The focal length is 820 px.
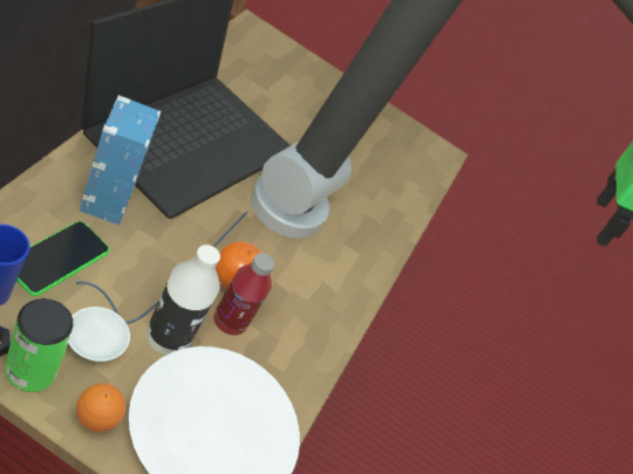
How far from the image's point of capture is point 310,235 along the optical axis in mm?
1414

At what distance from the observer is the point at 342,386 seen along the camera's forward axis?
7.408 ft

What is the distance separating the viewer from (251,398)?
115.9cm

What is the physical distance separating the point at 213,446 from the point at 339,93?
539 millimetres

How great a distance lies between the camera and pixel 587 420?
2549mm

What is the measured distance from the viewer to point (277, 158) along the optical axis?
132.5 cm

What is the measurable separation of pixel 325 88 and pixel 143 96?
1.445 ft

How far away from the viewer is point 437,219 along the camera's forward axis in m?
2.885

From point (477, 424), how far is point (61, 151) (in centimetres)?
152.0

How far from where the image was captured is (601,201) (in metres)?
1.130

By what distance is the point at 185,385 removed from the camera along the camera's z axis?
1132 mm

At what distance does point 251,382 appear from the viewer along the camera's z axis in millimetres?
1170

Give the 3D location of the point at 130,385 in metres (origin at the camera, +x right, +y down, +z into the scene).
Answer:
(-0.251, 0.201, 1.104)

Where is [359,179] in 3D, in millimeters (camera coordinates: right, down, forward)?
(82, -110, 1574)

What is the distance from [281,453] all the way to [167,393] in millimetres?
175

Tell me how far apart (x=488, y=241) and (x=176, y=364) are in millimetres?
1960

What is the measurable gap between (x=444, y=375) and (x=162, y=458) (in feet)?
4.947

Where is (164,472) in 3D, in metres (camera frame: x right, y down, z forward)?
(-0.191, 0.296, 1.030)
